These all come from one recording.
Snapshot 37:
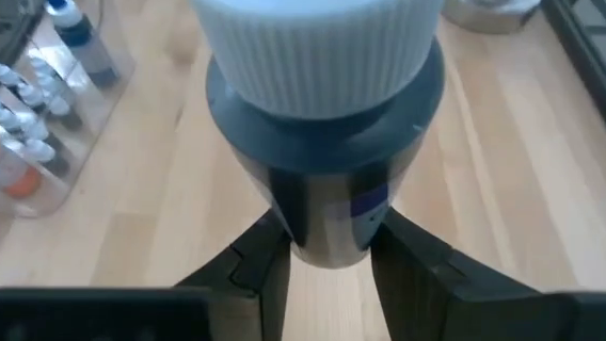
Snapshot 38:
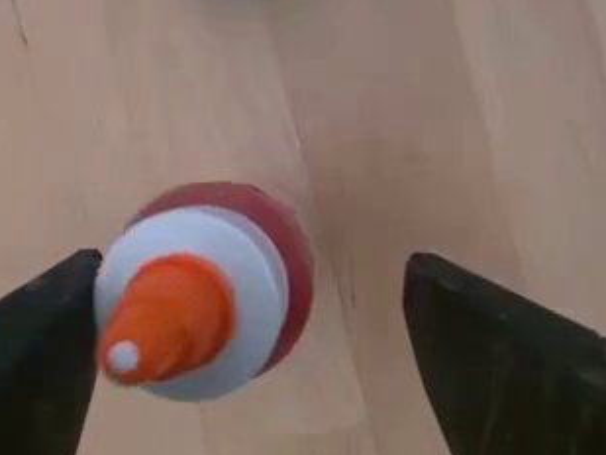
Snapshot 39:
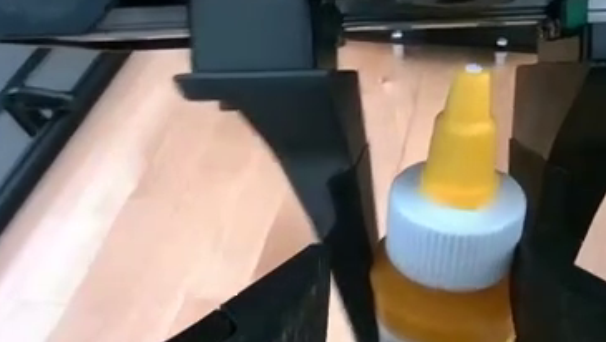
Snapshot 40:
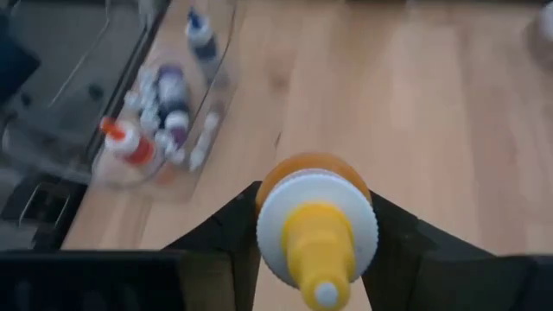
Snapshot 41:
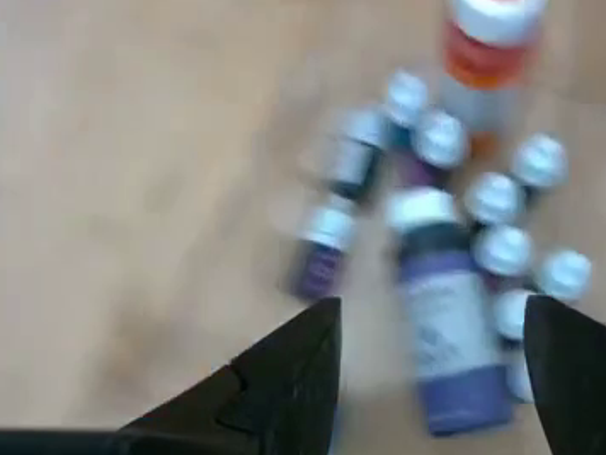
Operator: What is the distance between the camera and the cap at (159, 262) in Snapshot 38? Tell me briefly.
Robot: The cap at (159, 262) in Snapshot 38 sits about 86 millimetres away.
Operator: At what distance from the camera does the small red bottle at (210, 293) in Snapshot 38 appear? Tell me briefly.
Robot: About 84 millimetres.
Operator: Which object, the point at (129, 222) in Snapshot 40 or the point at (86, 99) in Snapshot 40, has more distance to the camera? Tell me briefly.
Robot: Probably the point at (86, 99) in Snapshot 40.
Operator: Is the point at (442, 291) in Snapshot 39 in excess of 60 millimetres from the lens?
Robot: yes
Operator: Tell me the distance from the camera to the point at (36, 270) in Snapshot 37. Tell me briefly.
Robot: Estimated at 300 millimetres.
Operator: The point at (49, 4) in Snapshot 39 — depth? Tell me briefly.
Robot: Estimated at 97 millimetres.
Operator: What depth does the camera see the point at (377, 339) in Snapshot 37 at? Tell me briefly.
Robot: Somewhere near 278 millimetres.
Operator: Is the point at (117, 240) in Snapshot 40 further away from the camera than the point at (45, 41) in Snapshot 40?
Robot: no
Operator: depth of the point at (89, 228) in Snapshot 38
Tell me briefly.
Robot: 184 millimetres, roughly.
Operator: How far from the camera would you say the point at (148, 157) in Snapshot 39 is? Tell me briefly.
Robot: It's 533 millimetres away.
